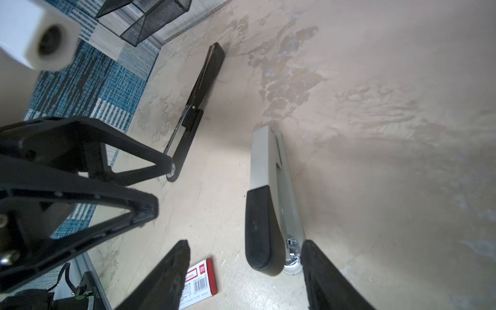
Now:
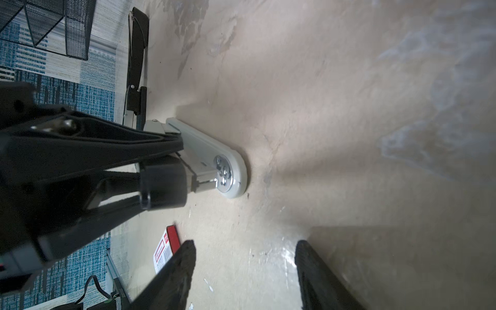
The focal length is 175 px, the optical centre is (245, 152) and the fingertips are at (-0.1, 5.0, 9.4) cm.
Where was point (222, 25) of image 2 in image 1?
[320, 125]
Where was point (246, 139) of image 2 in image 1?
[326, 229]
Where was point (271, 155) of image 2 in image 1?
[351, 256]
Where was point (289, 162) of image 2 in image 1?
[368, 270]
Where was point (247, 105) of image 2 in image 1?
[334, 203]
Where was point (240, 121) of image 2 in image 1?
[322, 212]
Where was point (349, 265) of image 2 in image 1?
out of view
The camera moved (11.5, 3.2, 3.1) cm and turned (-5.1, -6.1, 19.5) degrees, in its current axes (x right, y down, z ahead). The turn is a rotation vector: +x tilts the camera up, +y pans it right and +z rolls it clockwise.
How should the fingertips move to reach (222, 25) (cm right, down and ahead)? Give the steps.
Same point in image 1: (320, 125)
Lens distortion: small
With the camera's turn undone = (320, 125) rotated by (5.1, 6.1, -19.5) degrees = (328, 78)
Shift in x = 328 - 222 = 106 px
Pixels from centre = 328 - 245 = 83 px
Depth = (focal length · move right - pixels from centre · move ahead) / shift = (175 · 11.5 - 83 · 3.1) / 106 = (2012.5 - 257.3) / 106 = 1755.2 / 106 = 16.6 cm
Right of the camera ≈ -2.2 cm
Down from the camera ≈ -11.4 cm
From the fingertips = (right, down, depth) - fingertips = (-2.2, -11.4, 16.6) - (-0.1, 5.0, 9.4) = (-2.1, -16.4, 7.2) cm
Between the fingers? no
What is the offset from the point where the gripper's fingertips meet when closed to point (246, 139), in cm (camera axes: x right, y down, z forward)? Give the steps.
Same point in image 1: (326, 229)
Lens distortion: small
With the camera's turn undone = (326, 229) rotated by (5.1, 6.1, -19.5) degrees = (367, 180)
Shift in x = 367 - 246 = 121 px
Pixels from centre = 367 - 245 = 122 px
Depth = (focal length · move right - pixels from centre · move ahead) / shift = (175 · 11.5 - 122 · 3.1) / 121 = (2012.5 - 378.2) / 121 = 1634.3 / 121 = 13.5 cm
Right of the camera = (x - centre x) · depth / focal length = (246 - 245) · 13.5 / 175 = 0.1 cm
Down from the camera = (y - centre y) · depth / focal length = (139 - 152) · 13.5 / 175 = -1.0 cm
From the fingertips = (right, down, depth) - fingertips = (0.1, -1.0, 13.5) - (-0.1, 5.0, 9.4) = (0.2, -6.0, 4.1) cm
Between the fingers? no
